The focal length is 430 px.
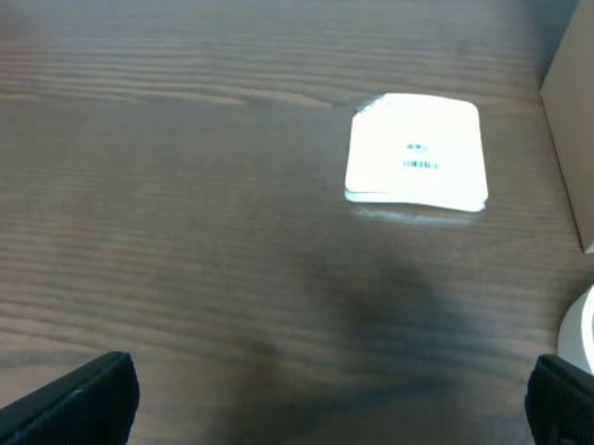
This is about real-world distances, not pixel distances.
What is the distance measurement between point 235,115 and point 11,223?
0.150 meters

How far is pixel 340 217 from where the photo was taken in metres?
0.239

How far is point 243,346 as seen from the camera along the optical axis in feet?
0.662

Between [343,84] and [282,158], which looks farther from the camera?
[343,84]

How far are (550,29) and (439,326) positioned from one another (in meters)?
0.277

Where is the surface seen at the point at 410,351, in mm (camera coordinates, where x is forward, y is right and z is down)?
(192, 53, 60)

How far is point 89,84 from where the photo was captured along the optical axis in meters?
0.329

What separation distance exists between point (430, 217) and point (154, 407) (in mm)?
167

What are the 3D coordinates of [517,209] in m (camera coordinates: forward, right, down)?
(0.231, 0.125, -0.007)

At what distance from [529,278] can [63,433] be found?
20.6cm

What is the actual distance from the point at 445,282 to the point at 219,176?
5.75 inches

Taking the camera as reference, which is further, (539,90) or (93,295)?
(539,90)

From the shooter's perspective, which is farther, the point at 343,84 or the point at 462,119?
the point at 343,84

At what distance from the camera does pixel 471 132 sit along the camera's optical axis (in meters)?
0.250

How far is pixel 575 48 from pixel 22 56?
40.3 cm

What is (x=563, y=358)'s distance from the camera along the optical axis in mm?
179

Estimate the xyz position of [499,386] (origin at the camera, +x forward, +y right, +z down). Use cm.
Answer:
(17.9, 8.9, 7.3)

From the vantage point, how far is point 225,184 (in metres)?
0.260

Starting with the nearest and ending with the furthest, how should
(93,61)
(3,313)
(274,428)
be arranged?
(274,428) < (3,313) < (93,61)

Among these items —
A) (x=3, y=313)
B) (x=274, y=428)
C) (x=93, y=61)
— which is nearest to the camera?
(x=274, y=428)

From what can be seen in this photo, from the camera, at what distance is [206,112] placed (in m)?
0.300

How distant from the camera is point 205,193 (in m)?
0.258

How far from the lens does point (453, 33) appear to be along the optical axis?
332mm
